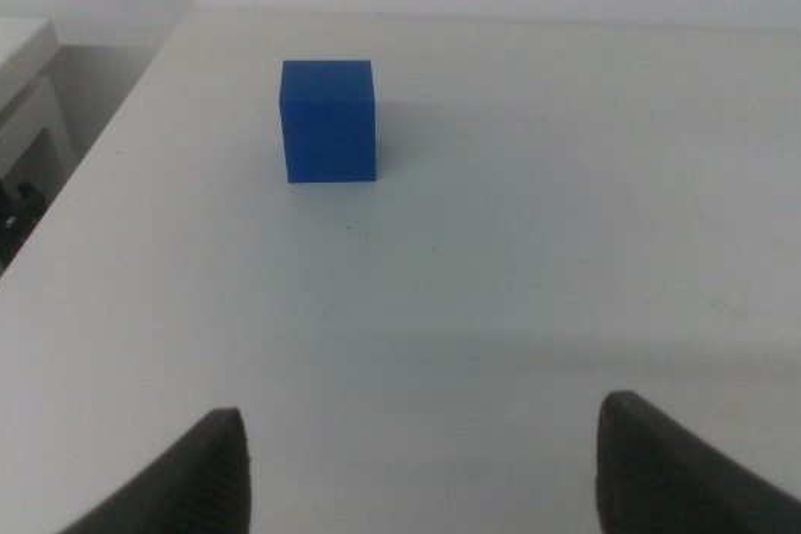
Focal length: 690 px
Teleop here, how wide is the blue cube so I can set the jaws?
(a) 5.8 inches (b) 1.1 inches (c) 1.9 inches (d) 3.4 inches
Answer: (c) 1.9 inches
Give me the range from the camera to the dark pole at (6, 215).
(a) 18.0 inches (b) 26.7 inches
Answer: (a) 18.0 inches
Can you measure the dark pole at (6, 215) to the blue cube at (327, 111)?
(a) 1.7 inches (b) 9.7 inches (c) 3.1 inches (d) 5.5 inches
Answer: (b) 9.7 inches
